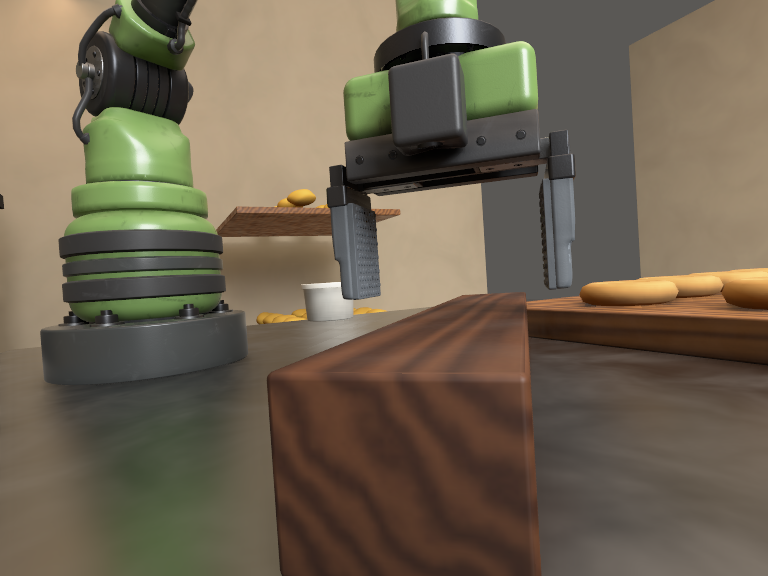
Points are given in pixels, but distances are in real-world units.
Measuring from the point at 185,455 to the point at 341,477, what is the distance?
122 mm

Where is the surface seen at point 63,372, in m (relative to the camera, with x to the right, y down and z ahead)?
(-0.261, 0.069, 0.358)

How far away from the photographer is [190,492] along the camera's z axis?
6.06 inches

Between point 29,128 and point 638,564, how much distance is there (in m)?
2.172

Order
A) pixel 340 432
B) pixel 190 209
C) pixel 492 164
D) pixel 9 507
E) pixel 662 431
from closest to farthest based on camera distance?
pixel 340 432 → pixel 9 507 → pixel 662 431 → pixel 492 164 → pixel 190 209

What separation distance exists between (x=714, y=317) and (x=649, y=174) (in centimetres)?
361.7

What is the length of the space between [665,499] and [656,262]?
3764 millimetres

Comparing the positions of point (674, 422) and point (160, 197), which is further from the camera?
point (160, 197)

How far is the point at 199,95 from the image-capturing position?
6.273ft

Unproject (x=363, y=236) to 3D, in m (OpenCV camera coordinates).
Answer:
(-0.012, -0.029, 0.248)

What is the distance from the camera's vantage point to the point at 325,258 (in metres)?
2.166

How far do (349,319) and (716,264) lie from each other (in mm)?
3166

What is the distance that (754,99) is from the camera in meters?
2.723

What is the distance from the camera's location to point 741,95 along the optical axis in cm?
278.1

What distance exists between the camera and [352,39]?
7.365 ft

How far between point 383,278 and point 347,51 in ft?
3.829

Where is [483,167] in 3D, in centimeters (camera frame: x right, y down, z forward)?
(4.9, -6.0, 21.8)

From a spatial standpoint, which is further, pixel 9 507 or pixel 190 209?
pixel 190 209

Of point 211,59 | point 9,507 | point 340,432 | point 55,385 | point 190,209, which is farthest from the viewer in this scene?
point 211,59

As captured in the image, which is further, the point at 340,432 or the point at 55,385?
the point at 55,385

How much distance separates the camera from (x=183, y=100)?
1.442 ft

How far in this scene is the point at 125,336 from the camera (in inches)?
13.96

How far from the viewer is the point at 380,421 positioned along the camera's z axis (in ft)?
0.313
